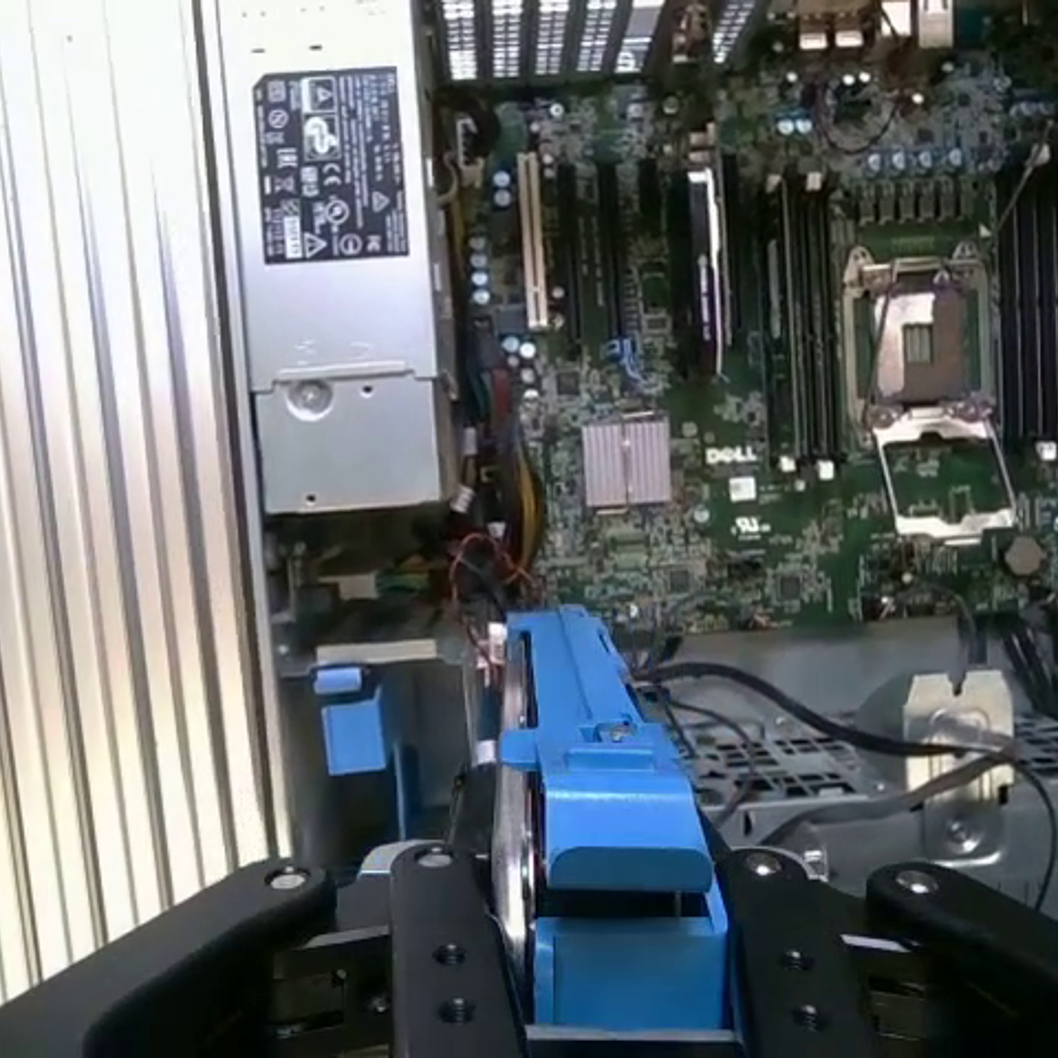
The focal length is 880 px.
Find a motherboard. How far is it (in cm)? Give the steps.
Location: (774, 296)
Edge pixels: (758, 62), (800, 622)
Size in pixels = √((800 - 758)² + (622 - 62)²) = 562 px
Real size ≈ 29.0 cm
Depth = focal length × real size / size in pixels = 880 × 29.0 / 562 = 45.4 cm
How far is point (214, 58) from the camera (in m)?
0.296
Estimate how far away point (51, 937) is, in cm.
49.4
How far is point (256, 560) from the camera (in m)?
0.309
